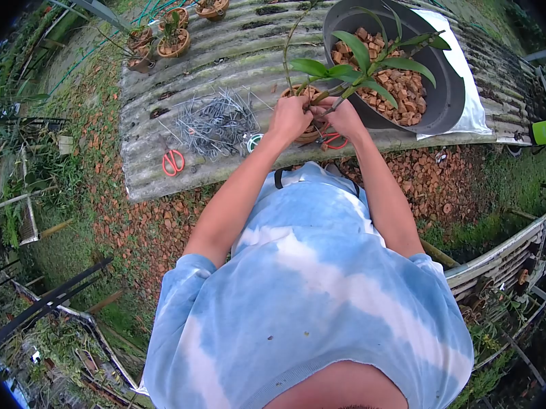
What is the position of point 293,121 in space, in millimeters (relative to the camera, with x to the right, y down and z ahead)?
(39, -164, 391)

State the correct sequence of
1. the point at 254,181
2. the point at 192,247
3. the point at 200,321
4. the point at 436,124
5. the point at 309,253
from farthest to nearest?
the point at 436,124 > the point at 254,181 > the point at 192,247 > the point at 309,253 > the point at 200,321

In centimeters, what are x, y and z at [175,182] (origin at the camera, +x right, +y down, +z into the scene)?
(-39.8, -9.1, 79.2)

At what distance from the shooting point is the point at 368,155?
1.284 feet

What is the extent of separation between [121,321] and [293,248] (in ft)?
7.90

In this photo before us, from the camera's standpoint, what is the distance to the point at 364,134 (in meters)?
0.40

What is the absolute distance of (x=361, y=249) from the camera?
27.4cm

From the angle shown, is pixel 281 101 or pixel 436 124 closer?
pixel 281 101

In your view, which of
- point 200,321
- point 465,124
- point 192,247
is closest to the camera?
point 200,321

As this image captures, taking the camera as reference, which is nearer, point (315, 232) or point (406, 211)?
point (315, 232)

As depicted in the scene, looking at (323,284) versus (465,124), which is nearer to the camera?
(323,284)

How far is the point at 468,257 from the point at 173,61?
244.4cm

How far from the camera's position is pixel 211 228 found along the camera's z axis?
344 millimetres

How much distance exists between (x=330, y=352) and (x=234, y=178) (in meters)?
0.31

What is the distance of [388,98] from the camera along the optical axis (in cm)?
26.2

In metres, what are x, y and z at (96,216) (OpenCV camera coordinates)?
(-1.602, 0.098, 1.397)

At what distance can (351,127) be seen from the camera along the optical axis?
405mm

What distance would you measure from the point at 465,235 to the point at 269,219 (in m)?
1.84

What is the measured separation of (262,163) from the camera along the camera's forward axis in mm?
381

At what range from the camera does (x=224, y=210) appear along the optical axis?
352mm

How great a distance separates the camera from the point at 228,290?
0.723 feet

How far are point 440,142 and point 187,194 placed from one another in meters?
1.52

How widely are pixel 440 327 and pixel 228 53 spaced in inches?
39.73
